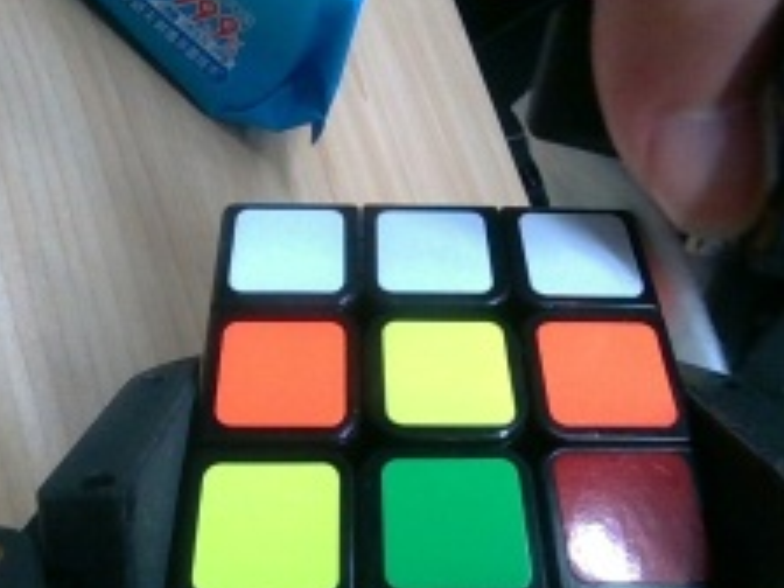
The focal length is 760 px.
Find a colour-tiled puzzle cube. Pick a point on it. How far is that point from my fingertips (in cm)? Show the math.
Where the fingertips would meet: pixel (412, 425), depth ≈ 11.2 cm
Colour-tiled puzzle cube: pixel (442, 554), depth ≈ 7.0 cm
Ahead = object depth - fingertip depth = 7.0 - 11.2 = -4.2 cm
Right of the fingertips ≈ -0.1 cm
Down from the fingertips ≈ 0.9 cm
Straight-line distance = √(ahead² + right² + down²) = √((-4.2)² + (-0.1)² + 0.9²) = 4.3 cm
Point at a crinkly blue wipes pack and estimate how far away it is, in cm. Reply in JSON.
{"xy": [236, 26], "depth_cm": 22.1}
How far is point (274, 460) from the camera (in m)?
0.07
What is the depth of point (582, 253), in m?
0.09
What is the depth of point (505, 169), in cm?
50.2
